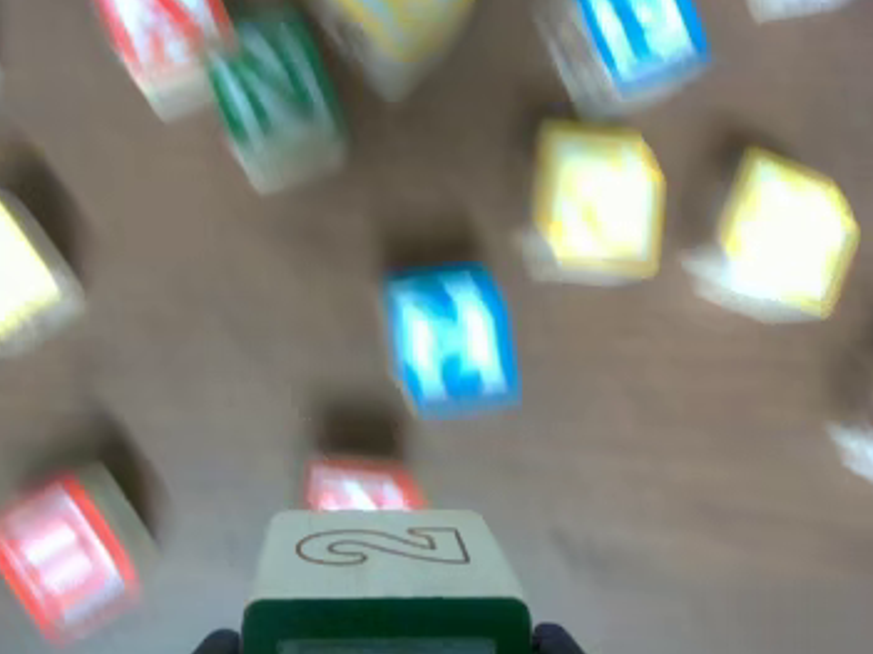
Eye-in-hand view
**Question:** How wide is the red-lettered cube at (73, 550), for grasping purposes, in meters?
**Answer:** 0.038 meters

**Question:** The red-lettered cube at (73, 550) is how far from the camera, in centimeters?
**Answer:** 21.5 centimeters

